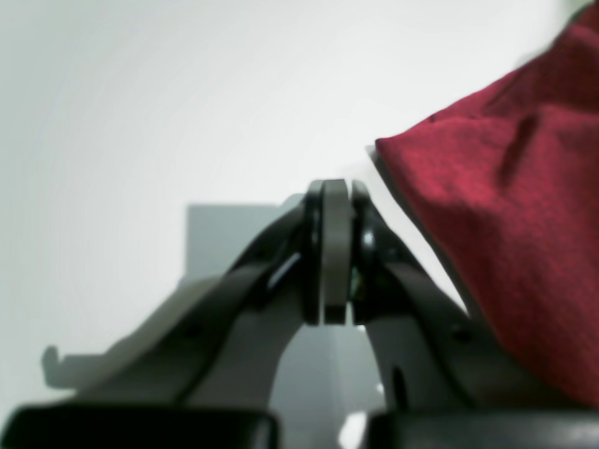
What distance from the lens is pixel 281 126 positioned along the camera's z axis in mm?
163

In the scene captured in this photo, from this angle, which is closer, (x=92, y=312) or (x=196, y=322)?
(x=196, y=322)

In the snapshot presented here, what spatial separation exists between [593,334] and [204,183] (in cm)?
17.7

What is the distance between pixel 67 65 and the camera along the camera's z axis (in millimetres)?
178

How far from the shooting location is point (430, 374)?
58 mm

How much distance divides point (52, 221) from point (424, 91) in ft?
0.597

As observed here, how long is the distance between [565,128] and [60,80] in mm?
242

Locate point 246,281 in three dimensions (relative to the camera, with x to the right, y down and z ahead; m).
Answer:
(-0.012, 0.013, 0.078)

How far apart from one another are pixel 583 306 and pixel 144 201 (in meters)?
0.194

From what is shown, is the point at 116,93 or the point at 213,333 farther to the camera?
the point at 116,93

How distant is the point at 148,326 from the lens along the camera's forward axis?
149 mm

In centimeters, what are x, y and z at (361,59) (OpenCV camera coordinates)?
(3.1, -8.2, 16.8)

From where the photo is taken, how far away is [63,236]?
160 mm

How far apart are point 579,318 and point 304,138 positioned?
141 mm

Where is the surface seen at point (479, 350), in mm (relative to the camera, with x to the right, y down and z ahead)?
(32, 23, 57)

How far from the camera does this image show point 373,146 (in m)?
0.158

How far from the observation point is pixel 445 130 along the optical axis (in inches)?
5.89

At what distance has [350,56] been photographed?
0.168m

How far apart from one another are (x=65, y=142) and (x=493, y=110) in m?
0.203

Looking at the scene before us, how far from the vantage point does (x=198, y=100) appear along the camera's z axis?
0.555 feet

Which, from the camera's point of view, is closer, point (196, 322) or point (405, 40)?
point (196, 322)
